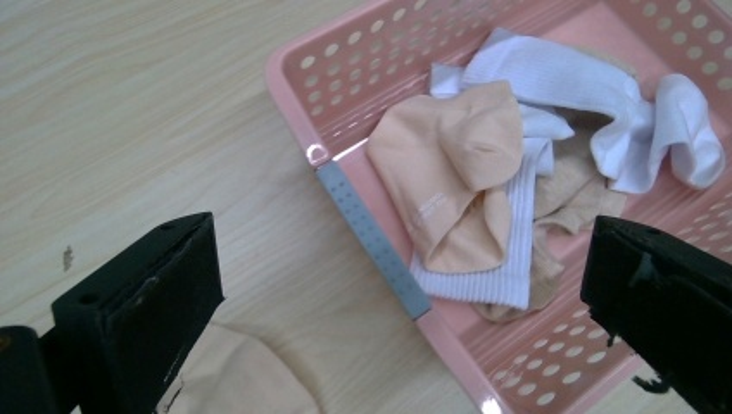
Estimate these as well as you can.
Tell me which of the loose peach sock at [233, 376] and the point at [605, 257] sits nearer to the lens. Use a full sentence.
Between the loose peach sock at [233, 376] and the point at [605, 257], the one more in the foreground is the point at [605, 257].
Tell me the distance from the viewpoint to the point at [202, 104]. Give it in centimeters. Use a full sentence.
The camera is separated from the point at [202, 104] by 27.2cm.
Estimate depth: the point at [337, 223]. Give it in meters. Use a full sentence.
The point at [337, 223] sits 0.251m from the camera.
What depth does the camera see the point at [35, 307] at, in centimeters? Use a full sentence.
Looking through the camera, the point at [35, 307] is about 23.0cm away.
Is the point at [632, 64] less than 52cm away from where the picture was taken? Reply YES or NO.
YES
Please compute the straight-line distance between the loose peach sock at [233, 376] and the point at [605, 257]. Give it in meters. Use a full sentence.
A string stretched from the loose peach sock at [233, 376] to the point at [605, 257] would measure 0.213m.
